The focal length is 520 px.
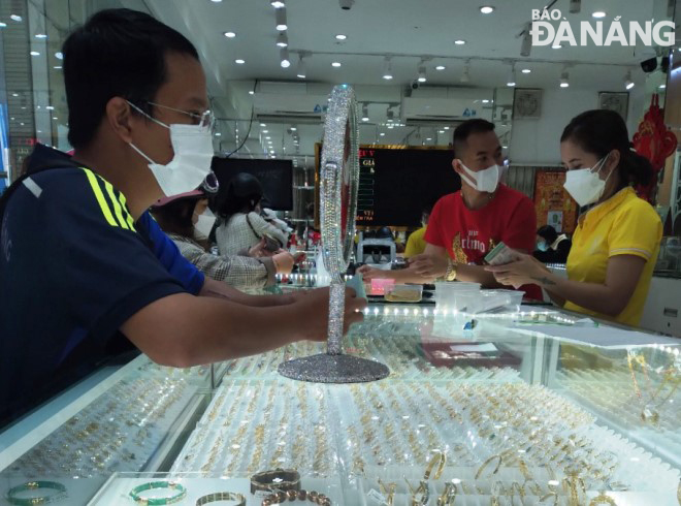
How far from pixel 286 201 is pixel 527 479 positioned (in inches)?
278

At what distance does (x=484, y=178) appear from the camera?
2.59 metres

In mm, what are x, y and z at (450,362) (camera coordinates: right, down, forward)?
(267, 267, 1256)

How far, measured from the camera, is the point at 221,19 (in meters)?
6.22

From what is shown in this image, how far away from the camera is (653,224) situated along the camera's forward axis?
1.87 m

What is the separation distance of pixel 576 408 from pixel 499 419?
22cm

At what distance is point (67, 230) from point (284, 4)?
17.9ft

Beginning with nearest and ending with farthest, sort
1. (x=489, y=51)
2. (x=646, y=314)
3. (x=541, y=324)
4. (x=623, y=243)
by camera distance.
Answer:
(x=541, y=324)
(x=623, y=243)
(x=646, y=314)
(x=489, y=51)

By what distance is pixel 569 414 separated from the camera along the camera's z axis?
42.6 inches

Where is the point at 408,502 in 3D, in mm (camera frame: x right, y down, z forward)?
(94, 345, 716)

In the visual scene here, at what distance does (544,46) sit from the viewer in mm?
6953

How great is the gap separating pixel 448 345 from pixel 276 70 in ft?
25.8

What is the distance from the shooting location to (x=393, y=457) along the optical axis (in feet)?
2.68

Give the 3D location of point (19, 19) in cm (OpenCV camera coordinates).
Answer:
(-187, -136, 300)

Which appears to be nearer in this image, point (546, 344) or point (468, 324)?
point (546, 344)

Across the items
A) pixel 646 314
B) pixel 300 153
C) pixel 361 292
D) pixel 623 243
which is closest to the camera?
pixel 361 292

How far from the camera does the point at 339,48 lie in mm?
7242

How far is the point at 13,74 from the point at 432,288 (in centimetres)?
271

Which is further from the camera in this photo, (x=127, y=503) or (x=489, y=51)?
(x=489, y=51)

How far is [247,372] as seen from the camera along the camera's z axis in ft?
4.02

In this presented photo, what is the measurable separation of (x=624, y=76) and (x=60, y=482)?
9411mm

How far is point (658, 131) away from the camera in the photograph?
14.5 feet

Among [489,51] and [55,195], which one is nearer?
[55,195]
